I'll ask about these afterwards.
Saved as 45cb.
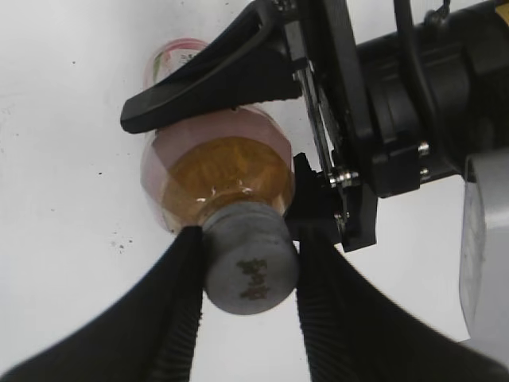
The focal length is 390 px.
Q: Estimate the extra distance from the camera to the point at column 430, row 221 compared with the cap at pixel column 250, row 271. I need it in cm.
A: 32.5 cm
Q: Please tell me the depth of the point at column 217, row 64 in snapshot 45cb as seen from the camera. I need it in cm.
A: 15.2 cm
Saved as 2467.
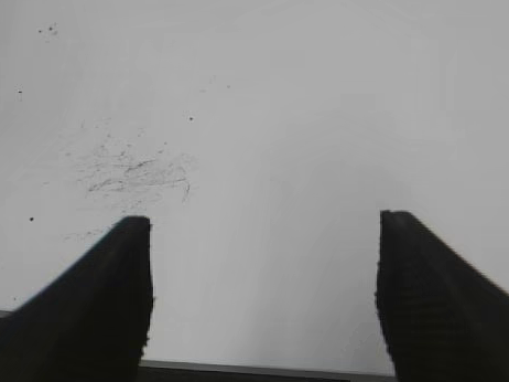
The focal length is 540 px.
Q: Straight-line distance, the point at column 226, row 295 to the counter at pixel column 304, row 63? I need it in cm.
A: 22.1 cm
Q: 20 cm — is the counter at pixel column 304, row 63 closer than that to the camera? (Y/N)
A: N
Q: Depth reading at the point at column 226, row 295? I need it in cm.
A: 37.0 cm
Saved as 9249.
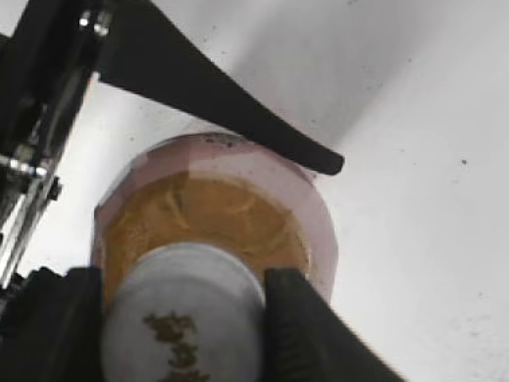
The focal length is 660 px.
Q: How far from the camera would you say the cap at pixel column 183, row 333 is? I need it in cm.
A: 11.0 cm
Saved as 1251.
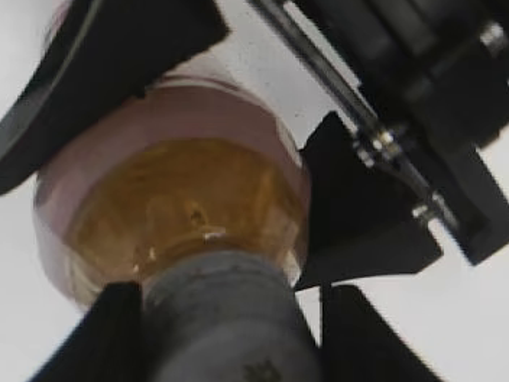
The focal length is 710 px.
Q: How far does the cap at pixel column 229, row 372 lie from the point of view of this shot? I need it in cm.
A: 10.6 cm
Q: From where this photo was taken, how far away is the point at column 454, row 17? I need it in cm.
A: 12.7 cm
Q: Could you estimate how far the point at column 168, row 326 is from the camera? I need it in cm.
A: 10.8 cm
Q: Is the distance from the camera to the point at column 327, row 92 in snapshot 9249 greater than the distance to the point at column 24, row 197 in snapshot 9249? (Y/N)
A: Y
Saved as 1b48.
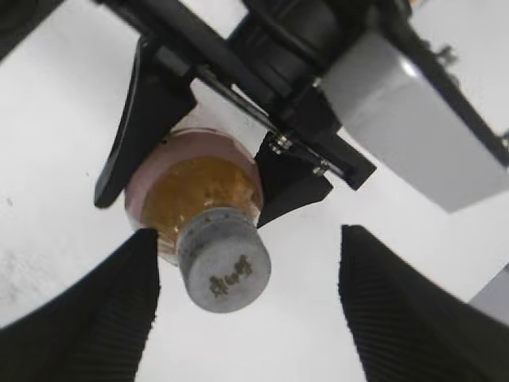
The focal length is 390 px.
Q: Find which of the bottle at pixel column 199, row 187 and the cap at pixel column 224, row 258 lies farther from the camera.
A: the bottle
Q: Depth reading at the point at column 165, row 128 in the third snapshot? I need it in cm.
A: 32.2 cm
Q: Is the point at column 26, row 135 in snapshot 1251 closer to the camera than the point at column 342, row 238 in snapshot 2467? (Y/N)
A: Y
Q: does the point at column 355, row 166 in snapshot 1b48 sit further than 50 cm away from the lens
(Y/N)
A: N
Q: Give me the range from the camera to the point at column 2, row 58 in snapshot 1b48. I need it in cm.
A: 27.5 cm
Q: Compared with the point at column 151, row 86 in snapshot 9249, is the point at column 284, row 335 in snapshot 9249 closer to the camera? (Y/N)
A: Y
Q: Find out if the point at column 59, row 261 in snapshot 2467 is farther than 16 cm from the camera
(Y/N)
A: Y
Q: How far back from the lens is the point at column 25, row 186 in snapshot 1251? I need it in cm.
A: 31.3 cm
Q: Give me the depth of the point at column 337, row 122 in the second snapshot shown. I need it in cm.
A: 44.1 cm
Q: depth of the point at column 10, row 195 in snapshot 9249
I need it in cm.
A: 16.9 cm
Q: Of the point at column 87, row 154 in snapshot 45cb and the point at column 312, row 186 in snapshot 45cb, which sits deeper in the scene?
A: the point at column 87, row 154 in snapshot 45cb
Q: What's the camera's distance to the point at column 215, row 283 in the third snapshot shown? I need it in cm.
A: 11.1 cm
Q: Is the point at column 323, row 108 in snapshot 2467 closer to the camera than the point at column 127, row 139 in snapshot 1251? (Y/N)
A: N
